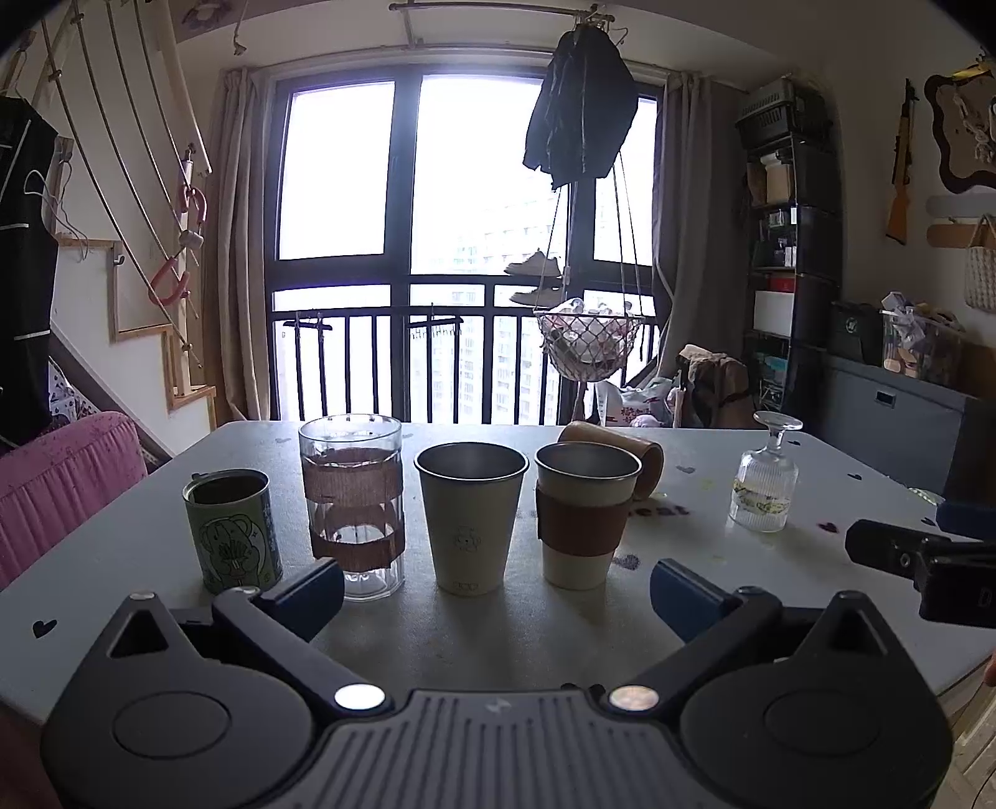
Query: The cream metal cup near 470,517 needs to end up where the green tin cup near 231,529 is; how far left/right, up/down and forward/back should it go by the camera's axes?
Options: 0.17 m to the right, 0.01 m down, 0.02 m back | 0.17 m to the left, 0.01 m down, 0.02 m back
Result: 0.17 m to the left, 0.01 m down, 0.02 m back
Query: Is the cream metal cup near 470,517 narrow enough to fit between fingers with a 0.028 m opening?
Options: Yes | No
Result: No
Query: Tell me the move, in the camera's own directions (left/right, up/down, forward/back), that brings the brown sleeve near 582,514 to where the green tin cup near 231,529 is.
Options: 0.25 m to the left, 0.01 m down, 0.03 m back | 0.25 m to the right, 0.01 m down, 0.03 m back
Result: 0.25 m to the left, 0.01 m down, 0.03 m back
